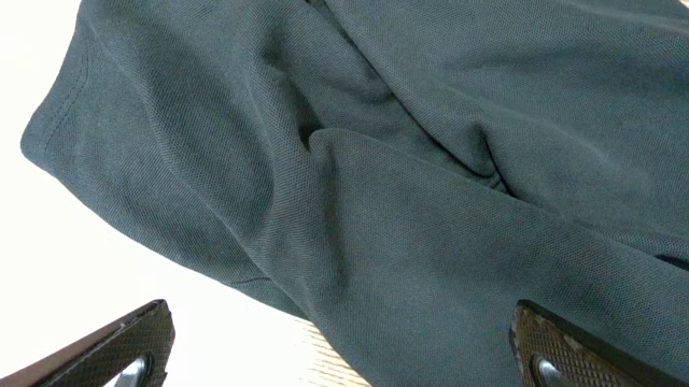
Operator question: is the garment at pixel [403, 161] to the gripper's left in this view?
No.
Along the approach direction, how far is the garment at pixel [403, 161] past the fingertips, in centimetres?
7.1
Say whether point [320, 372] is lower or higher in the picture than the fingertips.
Lower.
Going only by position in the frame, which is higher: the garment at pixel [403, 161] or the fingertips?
The garment at pixel [403, 161].
